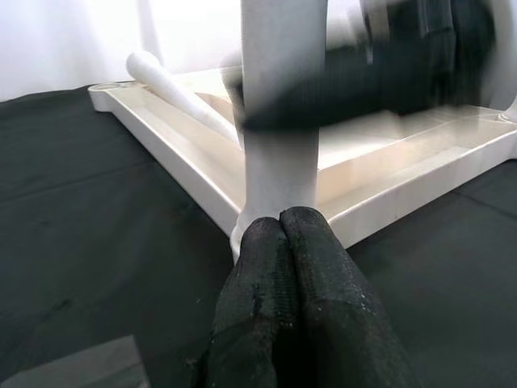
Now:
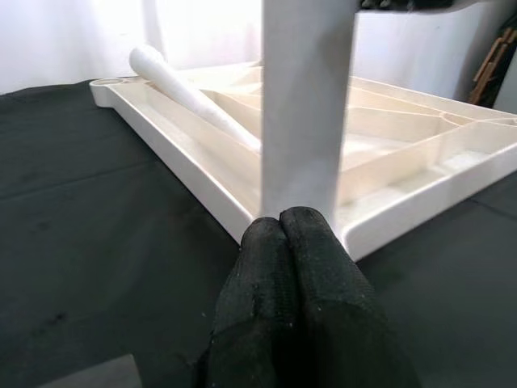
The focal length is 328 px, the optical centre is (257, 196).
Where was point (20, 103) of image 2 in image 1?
[21, 108]
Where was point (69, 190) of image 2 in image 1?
[71, 190]
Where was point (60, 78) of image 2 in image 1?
[60, 83]
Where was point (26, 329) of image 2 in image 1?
[33, 314]
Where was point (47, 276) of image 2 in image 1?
[51, 268]
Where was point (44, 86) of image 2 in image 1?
[44, 92]
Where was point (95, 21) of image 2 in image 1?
[93, 28]
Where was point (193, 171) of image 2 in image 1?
[186, 170]
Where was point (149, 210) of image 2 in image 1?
[146, 207]
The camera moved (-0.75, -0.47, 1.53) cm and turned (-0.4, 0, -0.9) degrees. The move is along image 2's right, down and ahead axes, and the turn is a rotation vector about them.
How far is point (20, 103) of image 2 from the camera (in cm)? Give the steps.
In image 1: (21, 108)
Lens distortion: small
Without the rotation = (21, 108) rotated by (0.4, 0, 0.9) degrees = (22, 102)
Disparity in x = 22 - 20 = 2 px, too small to triangulate
Depth by eye ≈ 49.0 cm
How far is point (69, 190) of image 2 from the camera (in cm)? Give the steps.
In image 1: (71, 190)
Lens distortion: small
Without the rotation = (71, 190) rotated by (0.4, 0, 0.9) degrees = (71, 185)
Disparity in y = 185 - 190 = -5 px, too small to triangulate
Depth by eye ≈ 27.2 cm
